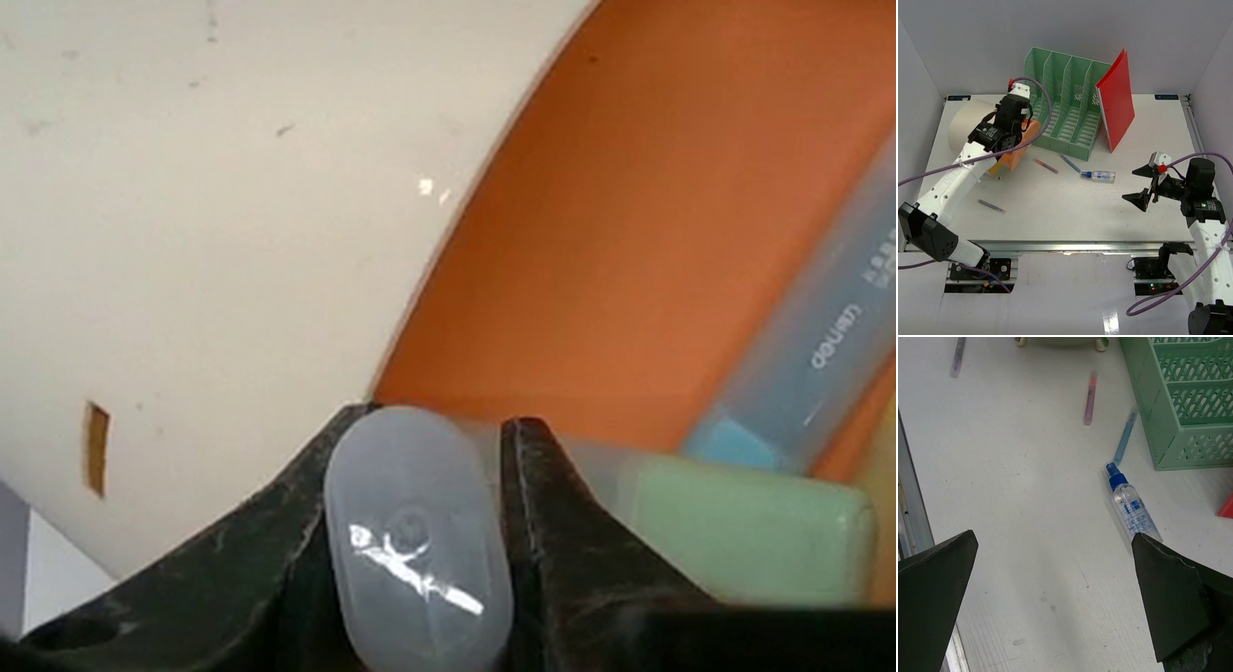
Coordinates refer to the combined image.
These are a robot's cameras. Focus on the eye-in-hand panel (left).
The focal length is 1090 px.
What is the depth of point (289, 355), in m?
0.182
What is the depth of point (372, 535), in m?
0.102
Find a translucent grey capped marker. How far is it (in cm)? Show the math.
Location: (410, 560)
Edge pixels: (336, 574), (505, 548)
Apparent span = sqrt((505 - 336)^2 + (574 - 548)^2) = 171 px
Actual span ≈ 1.6 cm
Distance = focal length * actual span / apparent span = 1090 * 1.6 / 171 = 10.2 cm
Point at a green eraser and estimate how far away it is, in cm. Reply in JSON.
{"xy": [743, 521], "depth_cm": 18.1}
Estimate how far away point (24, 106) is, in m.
0.216
